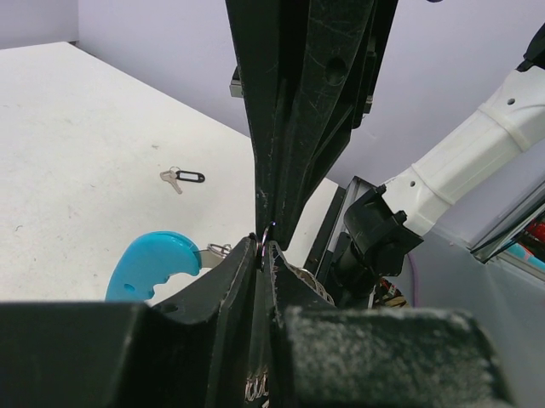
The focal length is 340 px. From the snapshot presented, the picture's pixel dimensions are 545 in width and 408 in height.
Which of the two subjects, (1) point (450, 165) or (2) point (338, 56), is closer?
(2) point (338, 56)

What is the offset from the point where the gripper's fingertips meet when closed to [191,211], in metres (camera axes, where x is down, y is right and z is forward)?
(-0.012, -0.112, 0.345)

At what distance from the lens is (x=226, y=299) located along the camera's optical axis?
82 millimetres

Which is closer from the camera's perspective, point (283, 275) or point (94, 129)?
point (283, 275)

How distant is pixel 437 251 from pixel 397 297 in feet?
0.62

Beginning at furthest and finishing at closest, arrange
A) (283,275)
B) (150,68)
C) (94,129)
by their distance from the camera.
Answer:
(150,68), (94,129), (283,275)

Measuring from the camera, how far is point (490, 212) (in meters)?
0.65

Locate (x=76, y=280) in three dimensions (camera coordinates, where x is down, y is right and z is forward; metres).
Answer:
(0.078, -0.210, 0.359)

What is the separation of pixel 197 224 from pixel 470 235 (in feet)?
1.83

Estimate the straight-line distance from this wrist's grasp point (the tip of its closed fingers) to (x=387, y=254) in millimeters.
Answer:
283

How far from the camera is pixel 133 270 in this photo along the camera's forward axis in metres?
0.19

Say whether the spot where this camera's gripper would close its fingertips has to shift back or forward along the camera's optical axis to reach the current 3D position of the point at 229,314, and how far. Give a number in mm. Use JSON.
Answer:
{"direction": "back", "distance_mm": 71}

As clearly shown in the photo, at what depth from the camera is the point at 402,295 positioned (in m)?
0.52

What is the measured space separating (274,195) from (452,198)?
0.30m

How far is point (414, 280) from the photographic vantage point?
0.55 m

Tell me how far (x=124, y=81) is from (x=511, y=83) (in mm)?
692

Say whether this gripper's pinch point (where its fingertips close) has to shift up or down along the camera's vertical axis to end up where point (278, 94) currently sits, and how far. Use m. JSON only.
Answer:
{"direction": "up", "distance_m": 0.061}

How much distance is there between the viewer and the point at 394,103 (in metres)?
0.63

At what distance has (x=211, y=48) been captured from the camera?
0.70m

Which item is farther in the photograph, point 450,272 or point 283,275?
point 450,272

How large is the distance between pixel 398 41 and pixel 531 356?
1.807ft

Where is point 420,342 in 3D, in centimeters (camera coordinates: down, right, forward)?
(1.3, 1.4, 3.2)

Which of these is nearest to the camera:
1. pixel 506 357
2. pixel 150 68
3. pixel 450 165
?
pixel 450 165

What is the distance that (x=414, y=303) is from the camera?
0.51 metres

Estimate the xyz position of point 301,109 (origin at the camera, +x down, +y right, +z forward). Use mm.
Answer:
(-37, 12, 126)

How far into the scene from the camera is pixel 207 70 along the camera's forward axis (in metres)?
0.73

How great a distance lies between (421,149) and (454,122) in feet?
0.24
